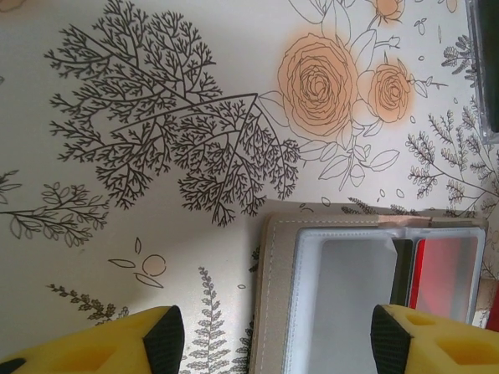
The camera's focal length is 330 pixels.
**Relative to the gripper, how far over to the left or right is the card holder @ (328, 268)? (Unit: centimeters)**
2.1 centimeters right.

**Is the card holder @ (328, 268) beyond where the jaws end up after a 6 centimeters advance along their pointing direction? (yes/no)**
No.

